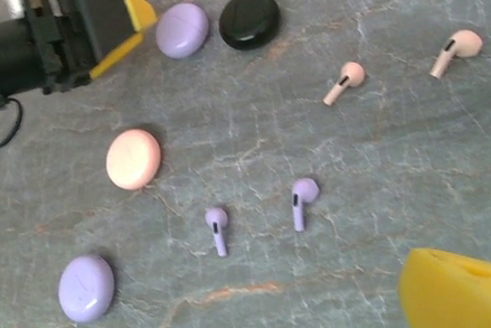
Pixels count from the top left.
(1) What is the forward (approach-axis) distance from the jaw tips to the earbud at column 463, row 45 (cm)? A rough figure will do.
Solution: about 17 cm
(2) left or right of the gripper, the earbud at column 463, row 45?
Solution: right
